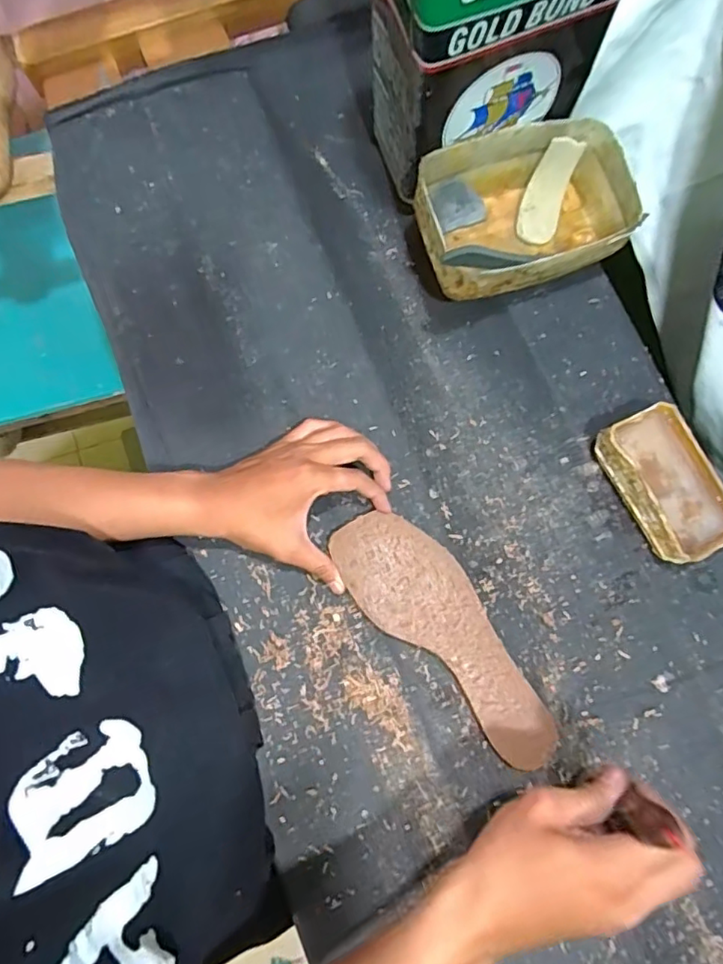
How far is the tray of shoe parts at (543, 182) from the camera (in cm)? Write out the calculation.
Opposite edges: (421, 239), (629, 170)
Physical size ≈ 19.7 cm
Size in the image = sqrt((629 - 421)^2 + (239 - 170)^2) = 219 px
Focal length ≈ 570 px
Distance = focal length * physical size / size in the image = 570 * 19.7 / 219 = 51.3 cm
